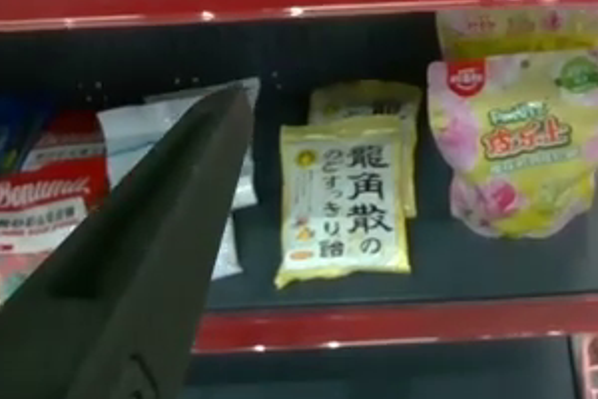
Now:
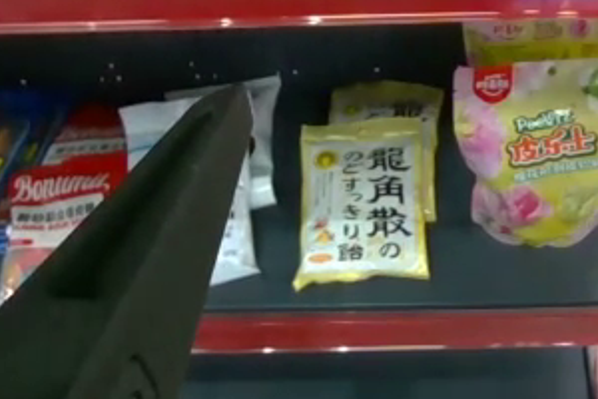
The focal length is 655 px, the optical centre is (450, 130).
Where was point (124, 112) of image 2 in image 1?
[102, 117]
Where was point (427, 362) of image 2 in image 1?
[414, 359]
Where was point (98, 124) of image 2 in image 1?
[77, 129]
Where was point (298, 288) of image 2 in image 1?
[280, 285]
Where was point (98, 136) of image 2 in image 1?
[78, 141]
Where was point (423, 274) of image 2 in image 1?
[404, 268]
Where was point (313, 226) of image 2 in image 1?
[294, 224]
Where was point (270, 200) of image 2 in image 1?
[251, 200]
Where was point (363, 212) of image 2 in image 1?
[344, 209]
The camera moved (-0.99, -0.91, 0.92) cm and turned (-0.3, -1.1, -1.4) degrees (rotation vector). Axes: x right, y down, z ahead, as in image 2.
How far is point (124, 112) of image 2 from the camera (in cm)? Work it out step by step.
Same point in image 1: (102, 117)
Lens distortion: small
Corrected for the turn = (102, 117) rotated by (0.3, 1.1, 1.4) degrees = (118, 105)
Disparity in y = 105 - 112 = -7 px, too small to triangulate
Depth by eye ≈ 70.5 cm
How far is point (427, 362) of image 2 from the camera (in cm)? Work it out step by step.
Same point in image 1: (414, 359)
Lens distortion: small
Corrected for the turn = (414, 359) rotated by (0.3, 1.1, 1.4) degrees = (421, 354)
Disparity in y = 354 - 362 = -8 px, too small to triangulate
Depth by eye ≈ 100.5 cm
